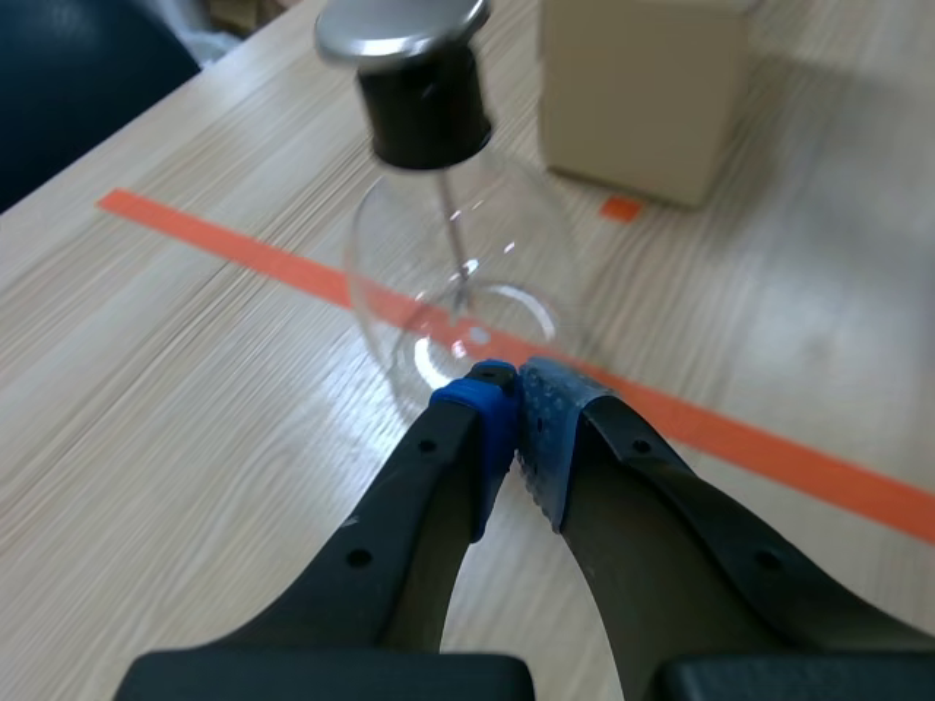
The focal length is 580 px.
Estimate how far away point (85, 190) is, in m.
0.399
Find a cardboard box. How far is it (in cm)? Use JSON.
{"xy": [640, 73], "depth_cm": 27.3}
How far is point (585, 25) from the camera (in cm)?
27.2
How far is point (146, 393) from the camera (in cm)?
28.4
